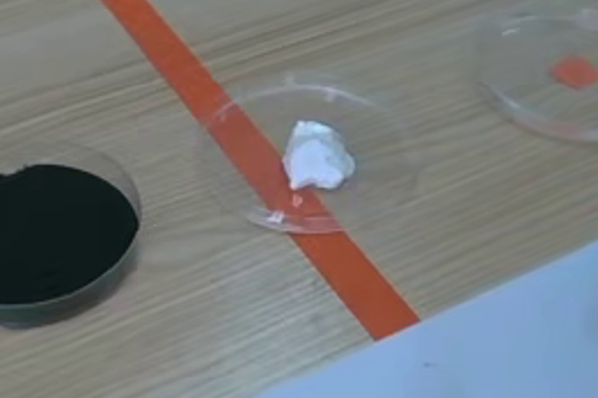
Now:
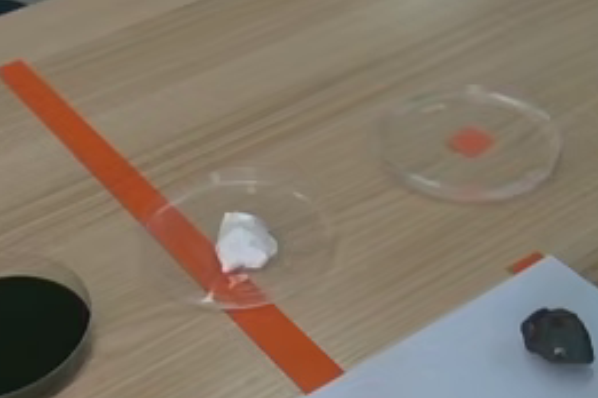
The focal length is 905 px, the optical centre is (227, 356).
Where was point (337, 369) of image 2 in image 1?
[413, 316]
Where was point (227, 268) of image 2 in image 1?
[296, 185]
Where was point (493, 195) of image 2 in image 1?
[597, 136]
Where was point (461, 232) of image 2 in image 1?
[559, 174]
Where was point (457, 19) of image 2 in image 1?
out of view
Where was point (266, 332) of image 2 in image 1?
[335, 264]
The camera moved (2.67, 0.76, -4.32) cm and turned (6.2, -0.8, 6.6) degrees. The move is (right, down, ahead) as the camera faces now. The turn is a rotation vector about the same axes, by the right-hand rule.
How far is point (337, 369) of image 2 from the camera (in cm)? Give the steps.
Same point in image 1: (413, 316)
Lens distortion: small
Without the rotation = (413, 316) rotated by (-6.2, 0.8, -6.6) degrees = (426, 392)
Shift in x = 426 - 337 = 89 px
Pixels from centre = 426 - 227 = 199 px
Depth = (focal length * move right - pixels from centre * move ahead) / shift = (905 * 2.67 - 199 * (-4.32)) / 89 = (2416.35 - (-859.68)) / 89 = 3276.03 / 89 = 36.8 cm
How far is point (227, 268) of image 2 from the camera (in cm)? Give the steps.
Same point in image 1: (296, 185)
Lens distortion: small
Without the rotation = (296, 185) rotated by (-6.2, 0.8, -6.6) degrees = (293, 277)
Shift in x = 293 - 227 = 66 px
Pixels from centre = 293 - 227 = 66 px
Depth = (focal length * move right - pixels from centre * move ahead) / shift = (905 * 2.67 - 66 * (-4.32)) / 66 = (2416.35 - (-285.12)) / 66 = 2701.47 / 66 = 40.9 cm
